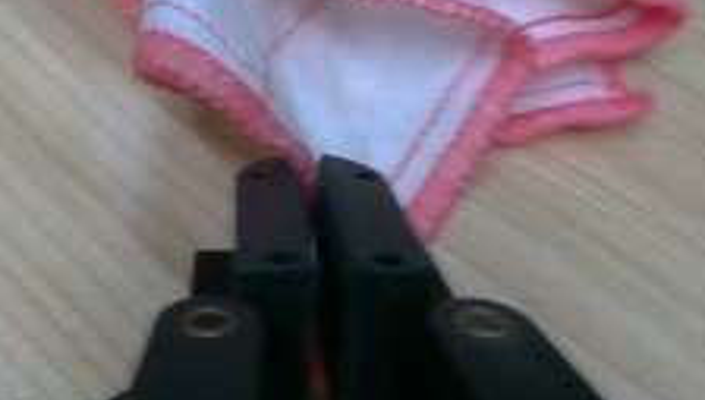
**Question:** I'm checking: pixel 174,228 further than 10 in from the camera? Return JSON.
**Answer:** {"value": false}

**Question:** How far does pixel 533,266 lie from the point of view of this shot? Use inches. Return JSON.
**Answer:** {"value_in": 5.1}

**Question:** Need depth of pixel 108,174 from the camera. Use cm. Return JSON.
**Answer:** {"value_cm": 12.0}

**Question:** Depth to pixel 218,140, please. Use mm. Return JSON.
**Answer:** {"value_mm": 127}

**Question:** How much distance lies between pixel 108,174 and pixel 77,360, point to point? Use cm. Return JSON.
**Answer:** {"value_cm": 3.4}

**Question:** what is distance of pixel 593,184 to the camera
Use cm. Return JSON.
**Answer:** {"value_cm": 14.0}

